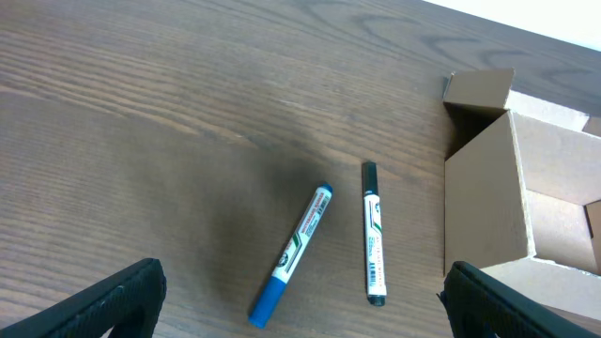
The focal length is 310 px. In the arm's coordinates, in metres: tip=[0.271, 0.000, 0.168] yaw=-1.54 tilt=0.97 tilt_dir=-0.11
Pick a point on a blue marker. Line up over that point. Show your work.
Blue marker: pixel (274, 289)
Spot straight below the gripper: (259, 311)
Gap right in the image ≈ 0.011 m
Gap up in the image ≈ 0.017 m
Image right, in the arm's axes = (cos(yaw), sin(yaw)) = (cos(-1.54), sin(-1.54)) = (0.031, -1.000)
Image up, in the arm's axes = (-sin(yaw), cos(yaw)) = (1.000, 0.031)
Move = gap right × image right + gap up × image up = 0.011 × (0.031, -1.000) + 0.017 × (1.000, 0.031) = (0.017, -0.010) m
Goal = tip + move = (0.271, 0.000) + (0.017, -0.010) = (0.288, -0.010) m
Length of the move = √(0.017² + (-0.010)²) = 0.01972 m
Lined up before moving (within 0.02 m)? 0.01972 < 0.02, so yes
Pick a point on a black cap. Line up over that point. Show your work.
Black cap: pixel (370, 173)
Spot straight below the gripper: (259, 311)
Gap right in the image ≈ 0.105 m
Gap up in the image ≈ 0.133 m
Image right, in the arm's axes = (cos(yaw), sin(yaw)) = (cos(-1.54), sin(-1.54)) = (0.031, -1.000)
Image up, in the arm's axes = (-sin(yaw), cos(yaw)) = (1.000, 0.031)
Move = gap right × image right + gap up × image up = 0.105 × (0.031, -1.000) + 0.133 × (1.000, 0.031) = (0.136, -0.101) m
Goal = tip + move = (0.271, 0.000) + (0.136, -0.101) = (0.407, -0.101) m
Length of the move = √(0.136² + (-0.101)²) = 0.169 m
Lined up before moving (within 0.02 m)? 0.169 ≥ 0.02, so no
